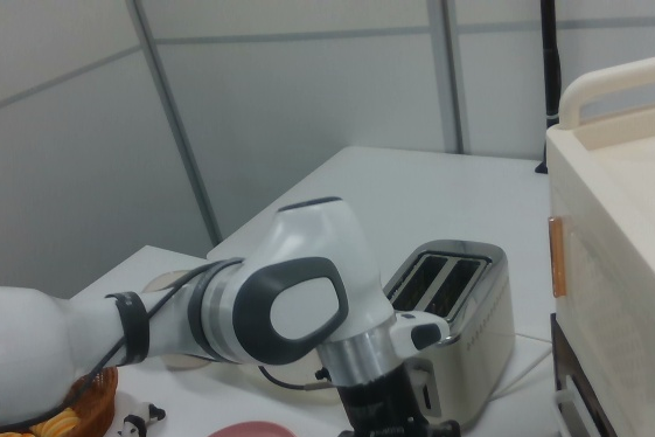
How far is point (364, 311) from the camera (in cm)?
67.0
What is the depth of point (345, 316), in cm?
65.3
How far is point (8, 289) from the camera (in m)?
0.52
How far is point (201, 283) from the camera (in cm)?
67.2
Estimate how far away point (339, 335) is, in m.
0.67
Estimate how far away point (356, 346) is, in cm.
66.9
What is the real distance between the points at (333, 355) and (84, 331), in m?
0.23
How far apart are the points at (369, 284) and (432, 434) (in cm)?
16.8
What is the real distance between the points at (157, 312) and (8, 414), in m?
0.20
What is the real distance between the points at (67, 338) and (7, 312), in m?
0.05
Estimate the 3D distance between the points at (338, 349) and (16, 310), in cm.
29.5
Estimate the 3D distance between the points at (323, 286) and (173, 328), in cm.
16.0
